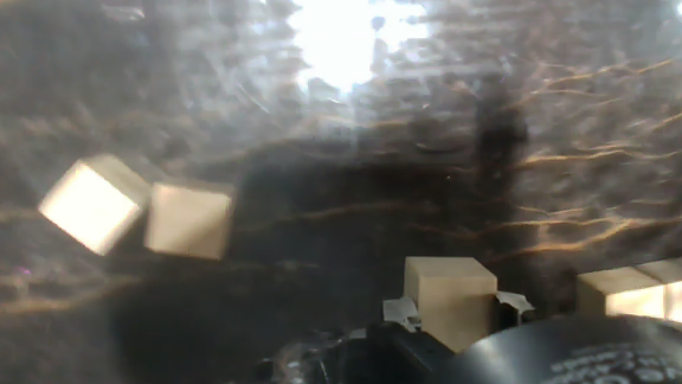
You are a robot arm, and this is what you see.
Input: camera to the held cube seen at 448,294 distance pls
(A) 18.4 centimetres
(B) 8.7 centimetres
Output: A
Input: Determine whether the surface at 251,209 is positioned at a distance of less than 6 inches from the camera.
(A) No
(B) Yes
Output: A
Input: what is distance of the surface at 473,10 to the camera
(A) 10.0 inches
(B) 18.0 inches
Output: A
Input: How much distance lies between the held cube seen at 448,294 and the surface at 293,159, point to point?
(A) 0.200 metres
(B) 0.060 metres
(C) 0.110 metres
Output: C
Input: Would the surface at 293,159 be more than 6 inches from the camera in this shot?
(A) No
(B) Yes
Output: B
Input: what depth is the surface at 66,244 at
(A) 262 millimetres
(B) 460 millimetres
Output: A
